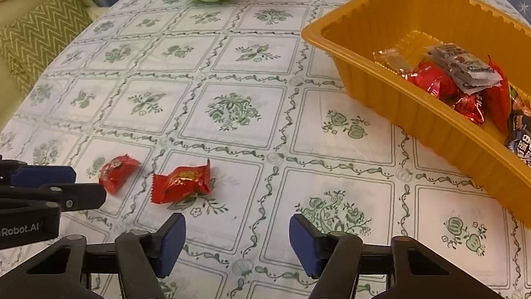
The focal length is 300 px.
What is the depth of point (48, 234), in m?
0.13
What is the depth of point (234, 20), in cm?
37.2
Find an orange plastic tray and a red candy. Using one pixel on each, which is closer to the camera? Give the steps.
Orange plastic tray: at (411, 13), depth ≈ 27.8 cm
Red candy: at (185, 181), depth ≈ 20.9 cm
Depths: 20.9 < 27.8
Closer: red candy
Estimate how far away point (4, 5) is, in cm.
82.5
